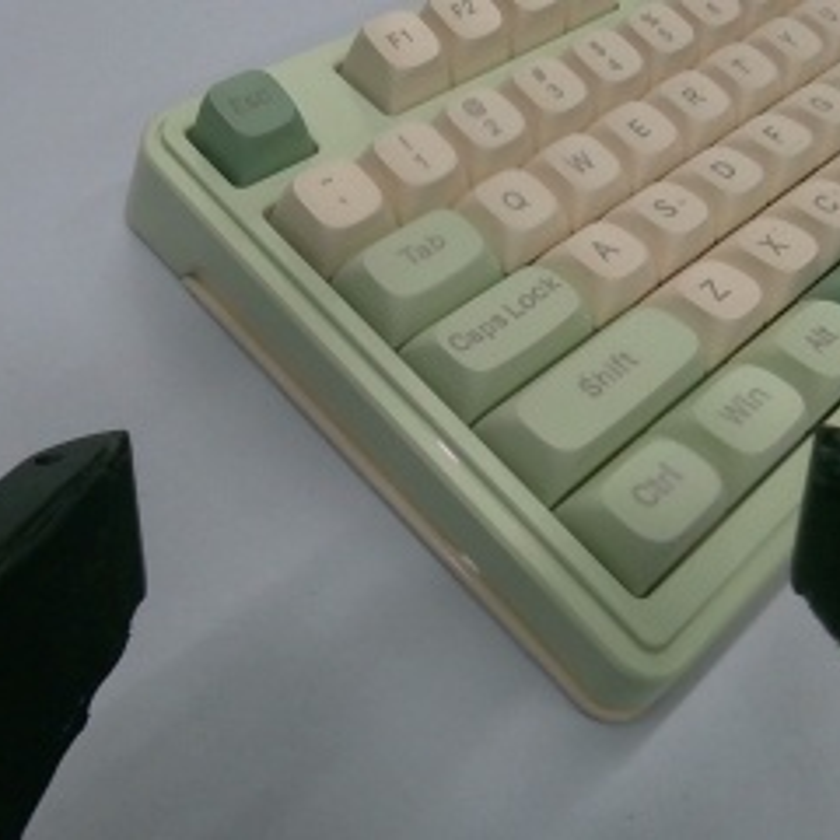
[request] How wide must the gripper open to fit around the green Esc key near column 250, row 138?
[reply] Maybe 2.0 cm.
[request] From where this photo was taken, how far away is the green Esc key near column 250, row 138?
[reply] The green Esc key near column 250, row 138 sits about 14.2 cm away.
[request] what's the real distance the green Esc key near column 250, row 138 to the keyboard near column 596, row 239
[reply] Straight line: 6.7 cm.
